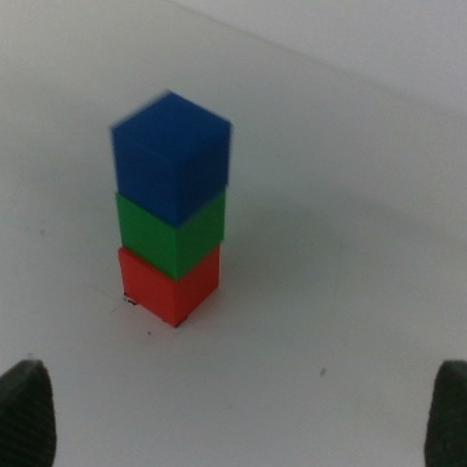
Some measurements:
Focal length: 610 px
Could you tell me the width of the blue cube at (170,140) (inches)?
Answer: 3.0 in
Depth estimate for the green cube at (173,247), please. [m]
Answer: 0.374 m
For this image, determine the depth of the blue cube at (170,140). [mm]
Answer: 335 mm
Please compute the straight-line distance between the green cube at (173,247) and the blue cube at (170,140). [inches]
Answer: 2.7 in
